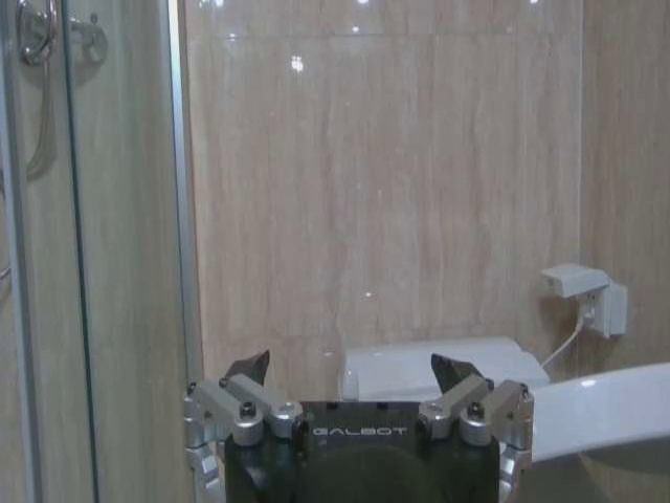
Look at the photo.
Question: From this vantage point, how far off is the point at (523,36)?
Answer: About 90.9 cm.

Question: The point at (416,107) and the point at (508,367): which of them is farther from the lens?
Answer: The point at (416,107).

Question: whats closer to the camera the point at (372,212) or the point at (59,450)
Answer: The point at (59,450).

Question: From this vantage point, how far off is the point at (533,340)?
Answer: About 95.4 cm.

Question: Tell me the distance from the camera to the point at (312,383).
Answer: About 92.9 cm.

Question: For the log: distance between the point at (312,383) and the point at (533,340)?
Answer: About 62.4 cm.

